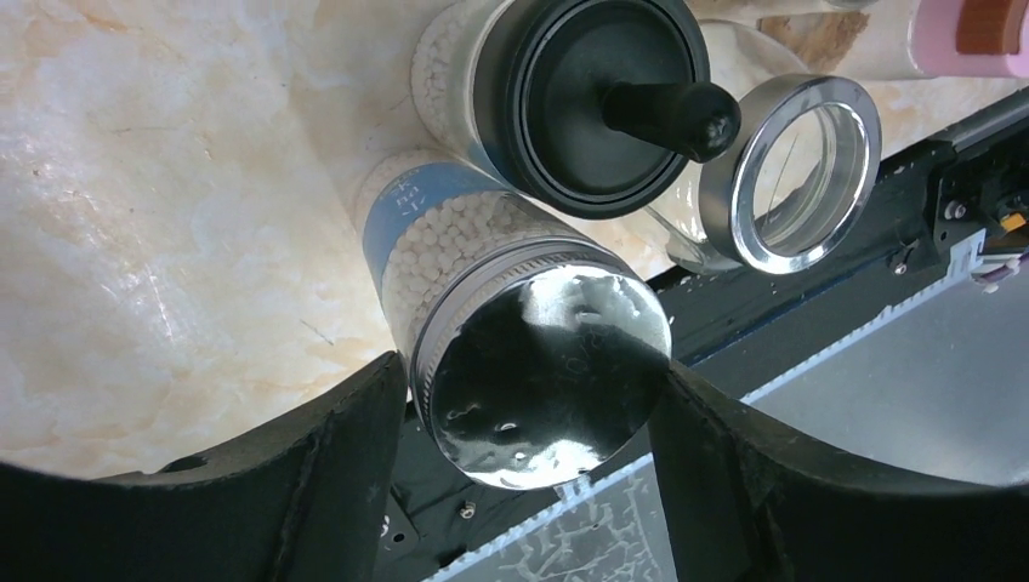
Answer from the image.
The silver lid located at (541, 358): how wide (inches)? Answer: 2.2 inches
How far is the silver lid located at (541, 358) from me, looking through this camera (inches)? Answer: 4.4 inches
